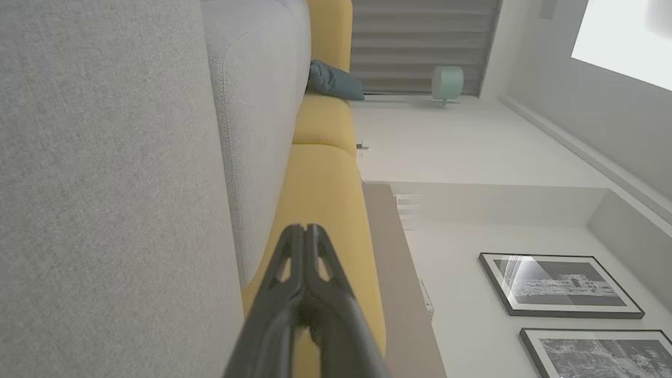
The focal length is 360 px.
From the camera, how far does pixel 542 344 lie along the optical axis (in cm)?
147.8

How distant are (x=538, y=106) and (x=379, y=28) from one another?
1618mm

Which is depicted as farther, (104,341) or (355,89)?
(355,89)

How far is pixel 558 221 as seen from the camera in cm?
232.4

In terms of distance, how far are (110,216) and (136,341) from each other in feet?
0.292

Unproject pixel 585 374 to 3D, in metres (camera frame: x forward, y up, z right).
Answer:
(1.362, -0.697, 0.933)

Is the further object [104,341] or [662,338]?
[662,338]

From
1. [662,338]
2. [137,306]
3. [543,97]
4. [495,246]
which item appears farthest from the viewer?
[543,97]

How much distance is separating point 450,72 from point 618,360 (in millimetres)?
2499

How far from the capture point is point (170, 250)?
26.3cm

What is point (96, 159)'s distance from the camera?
0.584ft

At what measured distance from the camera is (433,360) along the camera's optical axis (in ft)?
3.620

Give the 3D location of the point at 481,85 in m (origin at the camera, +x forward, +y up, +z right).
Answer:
(3.842, 1.056, 1.480)

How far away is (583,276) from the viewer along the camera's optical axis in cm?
186.4

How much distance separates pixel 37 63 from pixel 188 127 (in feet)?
0.534

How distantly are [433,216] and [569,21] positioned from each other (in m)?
2.085

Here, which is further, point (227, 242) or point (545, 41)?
point (545, 41)

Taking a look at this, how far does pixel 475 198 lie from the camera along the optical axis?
7.325 ft

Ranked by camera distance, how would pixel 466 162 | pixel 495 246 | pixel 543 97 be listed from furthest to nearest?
pixel 543 97 → pixel 466 162 → pixel 495 246

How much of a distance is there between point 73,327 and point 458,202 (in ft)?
7.382

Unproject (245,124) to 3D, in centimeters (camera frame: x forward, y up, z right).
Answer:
(65.3, 11.9, -16.8)

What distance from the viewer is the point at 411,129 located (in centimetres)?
296.6

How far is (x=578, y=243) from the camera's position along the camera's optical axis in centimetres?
217.1
